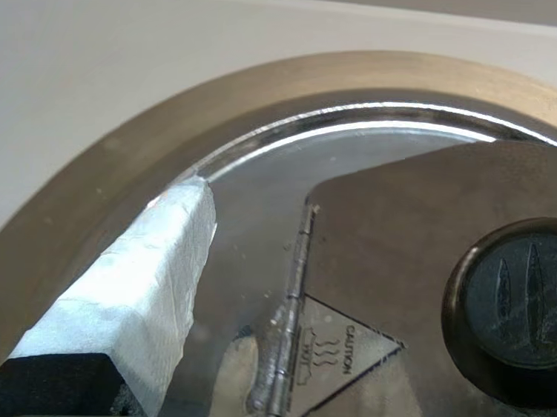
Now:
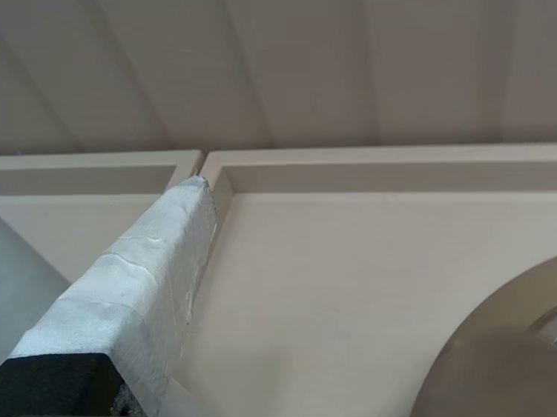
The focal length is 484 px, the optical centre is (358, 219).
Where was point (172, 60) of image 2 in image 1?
out of view
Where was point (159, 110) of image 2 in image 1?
out of view
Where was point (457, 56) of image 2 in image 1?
out of view
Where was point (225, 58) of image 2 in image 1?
out of view
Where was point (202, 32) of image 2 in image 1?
out of view
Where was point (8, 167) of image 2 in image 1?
out of view
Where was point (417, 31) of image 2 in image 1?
out of view
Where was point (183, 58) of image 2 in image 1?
out of view
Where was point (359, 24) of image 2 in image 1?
out of view
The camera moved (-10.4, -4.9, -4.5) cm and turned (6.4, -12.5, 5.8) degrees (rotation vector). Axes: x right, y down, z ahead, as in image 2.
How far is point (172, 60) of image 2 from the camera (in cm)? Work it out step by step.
Same point in image 1: out of view, so can't triangulate
Estimated depth ≈ 36.7 cm
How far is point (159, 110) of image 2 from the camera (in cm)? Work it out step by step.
Same point in image 1: out of view, so can't triangulate
Estimated depth ≈ 40.6 cm
